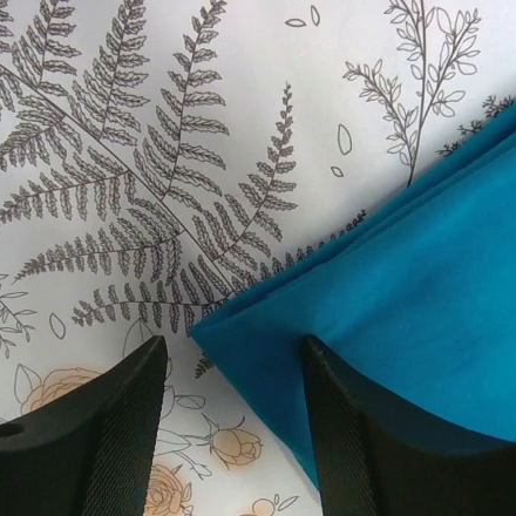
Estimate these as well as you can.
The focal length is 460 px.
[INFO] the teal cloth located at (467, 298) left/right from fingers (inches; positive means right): 2.7
